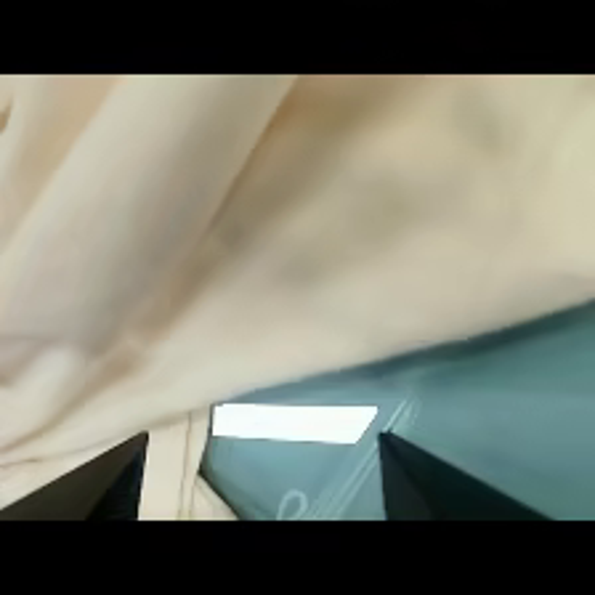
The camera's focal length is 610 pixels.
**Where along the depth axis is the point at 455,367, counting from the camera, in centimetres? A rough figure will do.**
16

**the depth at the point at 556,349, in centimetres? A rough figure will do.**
15

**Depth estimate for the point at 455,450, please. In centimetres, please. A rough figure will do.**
18

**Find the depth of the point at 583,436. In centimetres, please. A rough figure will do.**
15

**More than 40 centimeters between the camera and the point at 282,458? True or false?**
False

